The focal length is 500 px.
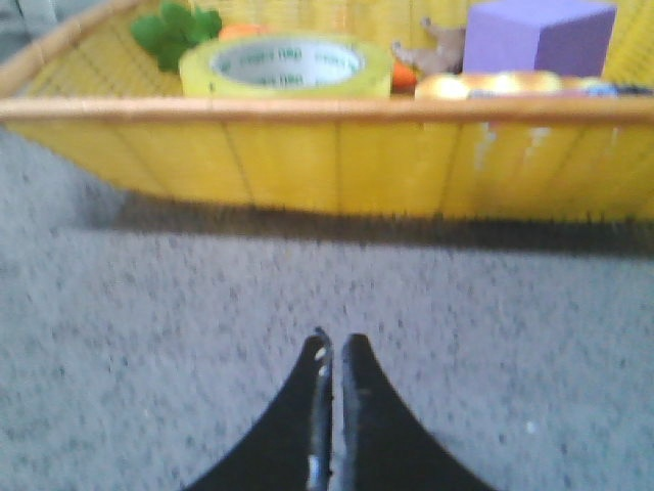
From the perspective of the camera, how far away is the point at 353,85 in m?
0.238

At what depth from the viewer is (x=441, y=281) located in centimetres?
21.1

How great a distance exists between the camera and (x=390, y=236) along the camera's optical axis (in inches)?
9.33

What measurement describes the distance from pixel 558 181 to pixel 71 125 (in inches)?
7.78

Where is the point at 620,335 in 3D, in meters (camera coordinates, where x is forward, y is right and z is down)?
(0.187, 0.107, 0.037)

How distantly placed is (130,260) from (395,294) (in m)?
0.119

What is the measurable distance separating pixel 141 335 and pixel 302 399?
0.404 ft

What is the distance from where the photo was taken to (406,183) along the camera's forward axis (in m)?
0.216

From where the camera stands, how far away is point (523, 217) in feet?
0.762

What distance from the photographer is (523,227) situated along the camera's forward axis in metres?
0.242

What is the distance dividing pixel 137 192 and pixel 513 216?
192 millimetres

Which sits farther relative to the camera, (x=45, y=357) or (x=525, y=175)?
(x=525, y=175)

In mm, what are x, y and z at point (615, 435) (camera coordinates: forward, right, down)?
(155, 87, 61)

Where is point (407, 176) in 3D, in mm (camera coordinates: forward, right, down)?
(211, 32, -25)

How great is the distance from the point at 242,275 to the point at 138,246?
0.181ft

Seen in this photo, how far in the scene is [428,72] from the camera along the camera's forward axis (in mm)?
350

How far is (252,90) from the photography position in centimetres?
22.8

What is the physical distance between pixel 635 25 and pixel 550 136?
27.1 centimetres

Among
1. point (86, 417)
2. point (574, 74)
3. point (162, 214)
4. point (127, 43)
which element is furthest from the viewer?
point (127, 43)

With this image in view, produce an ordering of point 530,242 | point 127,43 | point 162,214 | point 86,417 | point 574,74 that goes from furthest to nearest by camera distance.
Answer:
point 127,43 → point 574,74 → point 162,214 → point 530,242 → point 86,417

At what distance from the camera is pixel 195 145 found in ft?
0.674

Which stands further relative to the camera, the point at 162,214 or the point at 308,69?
the point at 308,69

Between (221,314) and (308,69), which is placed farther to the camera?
(308,69)
